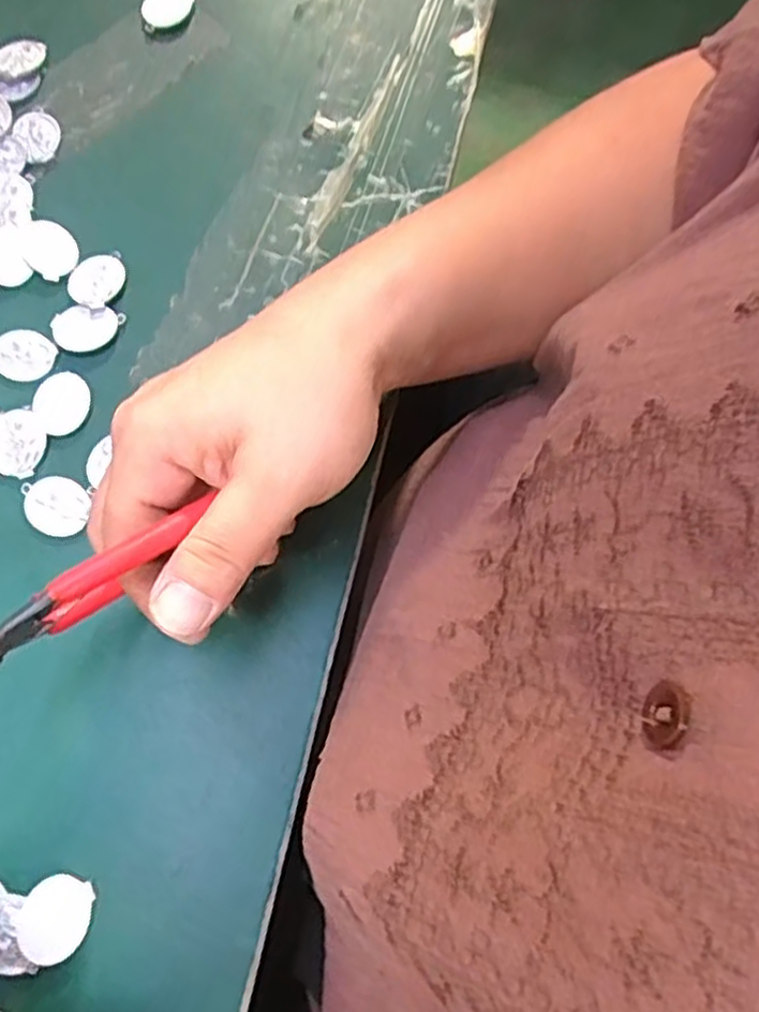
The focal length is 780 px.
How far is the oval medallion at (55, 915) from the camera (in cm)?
24.9
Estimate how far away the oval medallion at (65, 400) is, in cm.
30.0
